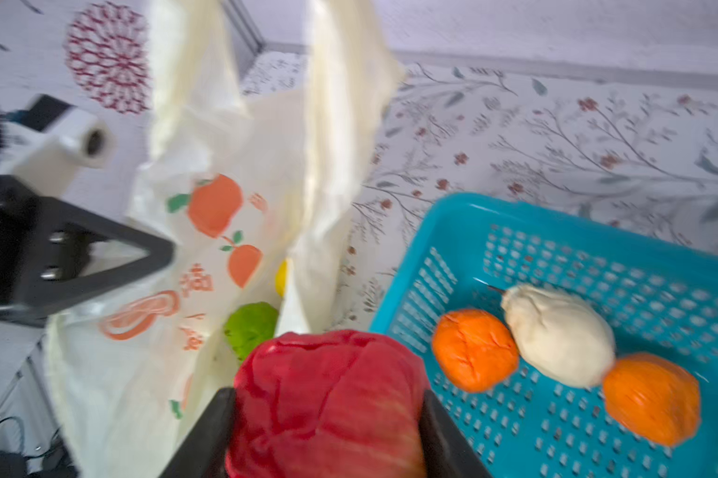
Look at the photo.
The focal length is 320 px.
Prompt: Tell me the distance from the viewpoint to the teal basket located at (689, 307). In metres, please. Digits only.
Response: 0.217

Prompt: Edge to edge, how wide is the orange located at (475, 350) in metres? Digits only.
Response: 0.064

Prompt: What's the camera depth reading for the plastic bag located at (155, 338) in metres? Digits only.
Response: 0.243

Prompt: Which would the camera see as farther away: the orange located at (475, 350) or the green fruit located at (250, 326)?
Response: green fruit

